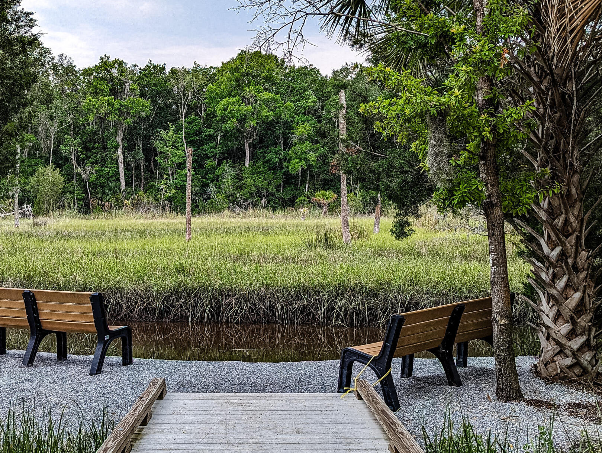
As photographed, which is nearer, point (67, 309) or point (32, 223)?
point (67, 309)

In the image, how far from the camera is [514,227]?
243 inches

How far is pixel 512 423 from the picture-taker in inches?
191

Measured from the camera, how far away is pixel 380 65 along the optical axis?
5.01m

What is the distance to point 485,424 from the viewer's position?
15.9 ft

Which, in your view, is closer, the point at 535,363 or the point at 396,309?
the point at 535,363

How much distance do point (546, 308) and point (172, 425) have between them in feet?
13.2

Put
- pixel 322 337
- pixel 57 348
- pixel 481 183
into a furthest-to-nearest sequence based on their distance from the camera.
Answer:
pixel 322 337 > pixel 57 348 > pixel 481 183

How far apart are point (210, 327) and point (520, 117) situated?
739 cm

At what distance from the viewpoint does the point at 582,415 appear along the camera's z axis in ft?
16.5

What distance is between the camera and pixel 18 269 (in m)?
12.0

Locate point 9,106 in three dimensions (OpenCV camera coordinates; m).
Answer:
(-4.25, -1.74, 7.56)

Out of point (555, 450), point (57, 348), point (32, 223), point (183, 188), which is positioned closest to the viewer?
point (555, 450)

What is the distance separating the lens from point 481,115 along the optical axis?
16.3ft

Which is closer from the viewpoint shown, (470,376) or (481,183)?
(481,183)

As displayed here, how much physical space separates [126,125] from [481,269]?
3729 centimetres

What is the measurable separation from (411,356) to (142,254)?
9.74m

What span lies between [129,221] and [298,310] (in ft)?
53.3

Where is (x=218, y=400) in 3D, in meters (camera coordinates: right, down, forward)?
(-0.72, 1.49, 4.75)

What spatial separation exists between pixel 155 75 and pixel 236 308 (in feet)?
126

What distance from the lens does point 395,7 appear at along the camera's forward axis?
548 cm

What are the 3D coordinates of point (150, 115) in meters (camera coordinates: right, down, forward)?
(-12.70, -9.36, 44.76)

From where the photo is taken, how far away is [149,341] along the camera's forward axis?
9.63m
